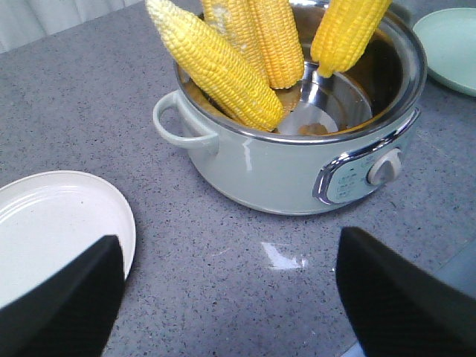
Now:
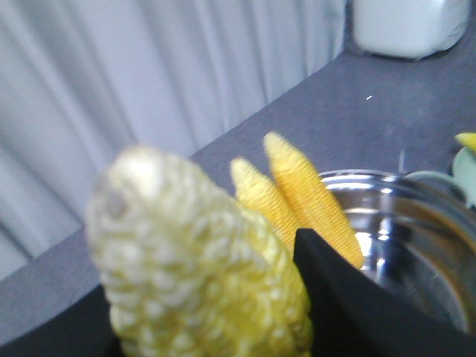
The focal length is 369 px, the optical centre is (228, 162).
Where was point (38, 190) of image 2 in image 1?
out of view
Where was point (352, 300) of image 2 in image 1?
on the gripper
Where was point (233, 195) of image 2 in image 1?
hidden
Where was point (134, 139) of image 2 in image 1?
out of view
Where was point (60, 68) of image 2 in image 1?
out of view
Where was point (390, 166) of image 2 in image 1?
hidden
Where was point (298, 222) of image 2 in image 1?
[252, 14]
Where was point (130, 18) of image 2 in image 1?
out of view
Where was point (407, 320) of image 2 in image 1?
on the gripper
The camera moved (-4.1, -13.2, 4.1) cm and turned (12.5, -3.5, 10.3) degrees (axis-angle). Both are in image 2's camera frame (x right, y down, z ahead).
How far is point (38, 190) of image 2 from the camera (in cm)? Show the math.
Same point in image 1: out of view, so can't triangulate
Depth ≈ 56.6 cm
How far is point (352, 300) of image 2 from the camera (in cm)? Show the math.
Same point in image 1: it moves with the camera, so can't triangulate
Depth ≈ 7.6 cm
